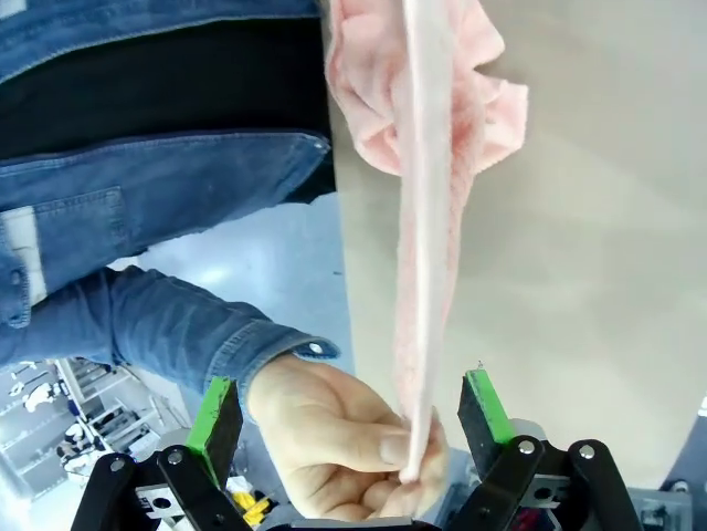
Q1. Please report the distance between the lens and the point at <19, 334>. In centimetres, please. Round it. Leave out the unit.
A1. 30

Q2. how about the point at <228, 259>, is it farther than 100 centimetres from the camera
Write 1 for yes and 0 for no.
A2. 1

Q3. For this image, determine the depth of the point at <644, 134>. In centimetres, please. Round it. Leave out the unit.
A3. 35

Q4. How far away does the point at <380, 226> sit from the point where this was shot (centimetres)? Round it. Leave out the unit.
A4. 60

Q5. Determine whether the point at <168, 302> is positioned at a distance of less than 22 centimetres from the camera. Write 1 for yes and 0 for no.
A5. 0

